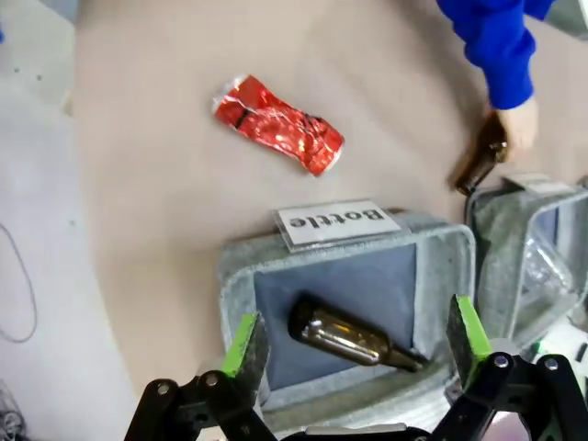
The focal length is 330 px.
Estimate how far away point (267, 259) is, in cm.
27.8
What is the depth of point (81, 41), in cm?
27.3
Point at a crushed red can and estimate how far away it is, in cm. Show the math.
Location: (248, 107)
Edge pixels: (224, 91), (336, 159)
Size in the image = sqrt((336 - 224)^2 + (159 - 91)^2) = 131 px
Actual size: about 12.5 cm
Distance = focal length * actual size / size in the image = 330 * 12.5 / 131 = 31.5 cm
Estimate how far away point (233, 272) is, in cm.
27.1
